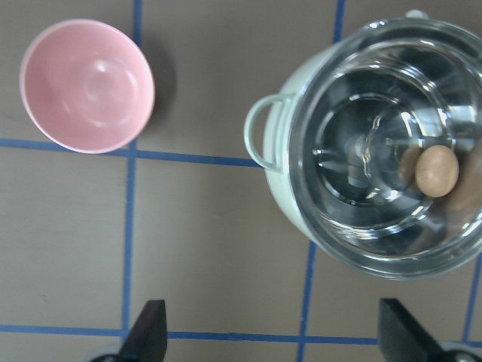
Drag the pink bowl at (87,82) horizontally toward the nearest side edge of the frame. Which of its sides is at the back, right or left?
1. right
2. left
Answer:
1
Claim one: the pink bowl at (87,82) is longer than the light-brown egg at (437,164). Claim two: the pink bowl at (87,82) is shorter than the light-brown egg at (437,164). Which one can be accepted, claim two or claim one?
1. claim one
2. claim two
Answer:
1
